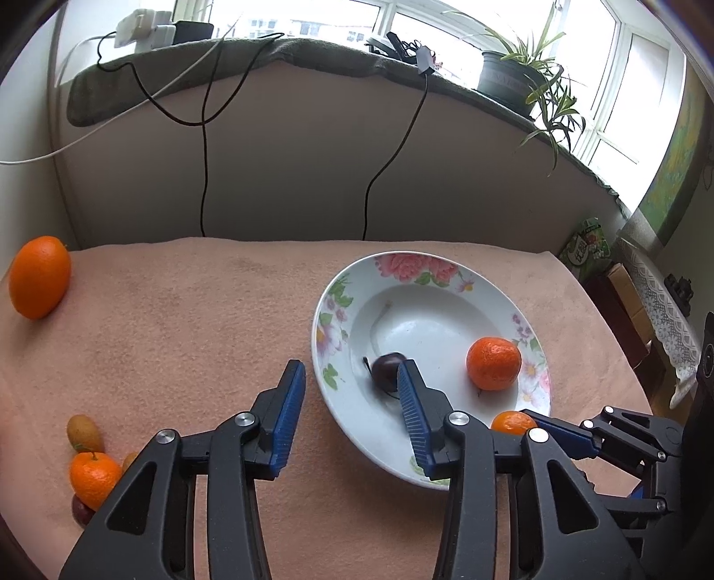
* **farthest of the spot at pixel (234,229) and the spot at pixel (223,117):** spot at pixel (234,229)
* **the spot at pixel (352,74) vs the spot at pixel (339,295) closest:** spot at pixel (339,295)
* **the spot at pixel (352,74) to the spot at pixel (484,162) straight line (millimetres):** 263
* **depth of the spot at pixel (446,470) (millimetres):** 65
